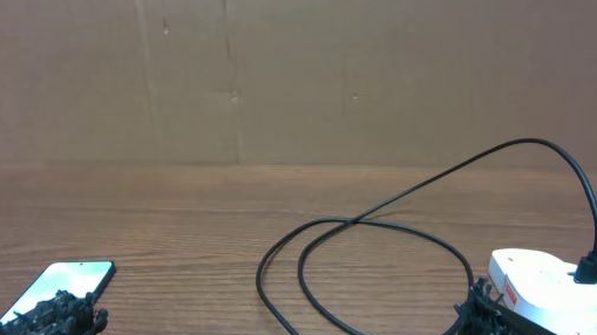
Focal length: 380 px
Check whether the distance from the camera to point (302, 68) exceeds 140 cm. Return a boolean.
False
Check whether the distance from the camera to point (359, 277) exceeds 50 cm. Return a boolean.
False
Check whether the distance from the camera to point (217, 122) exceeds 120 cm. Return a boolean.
False
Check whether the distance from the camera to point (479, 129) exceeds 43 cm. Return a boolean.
True
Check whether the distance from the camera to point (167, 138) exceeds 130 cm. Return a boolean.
False
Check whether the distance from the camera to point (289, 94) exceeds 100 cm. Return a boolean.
False
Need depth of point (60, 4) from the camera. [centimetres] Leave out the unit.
59.3
